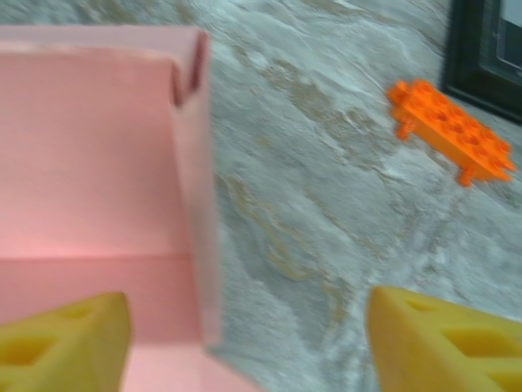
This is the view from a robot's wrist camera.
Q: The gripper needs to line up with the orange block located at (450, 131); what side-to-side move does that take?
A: 15.8 centimeters right
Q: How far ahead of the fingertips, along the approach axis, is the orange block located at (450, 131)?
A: 21.1 centimeters
